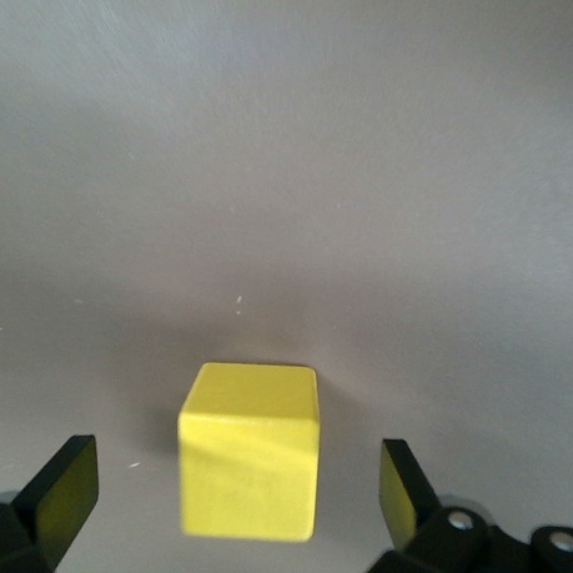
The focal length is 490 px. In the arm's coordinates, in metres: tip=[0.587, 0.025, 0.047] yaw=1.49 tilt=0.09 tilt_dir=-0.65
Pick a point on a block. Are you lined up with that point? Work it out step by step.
Block: pixel (249, 420)
Spot straight below the gripper: (243, 450)
Error right in the image ≈ 0.002 m
Error up in the image ≈ 0.010 m
Image right, in the arm's axes = (cos(yaw), sin(yaw)) = (cos(1.49), sin(1.49)) = (0.081, 0.997)
Image up, in the arm's axes = (-sin(yaw), cos(yaw)) = (-0.997, 0.081)
Move = error right × image right + error up × image up = 0.002 × (0.081, 0.997) + 0.010 × (-0.997, 0.081) = (-0.010, 0.003) m
New position = tip + move = (0.587, 0.025) + (-0.010, 0.003) = (0.577, 0.028) m
Length of the move = √((-0.010)² + 0.003²) = 0.010 m
Lined up (within 0.02 m)? 0.010 < 0.02, so yes
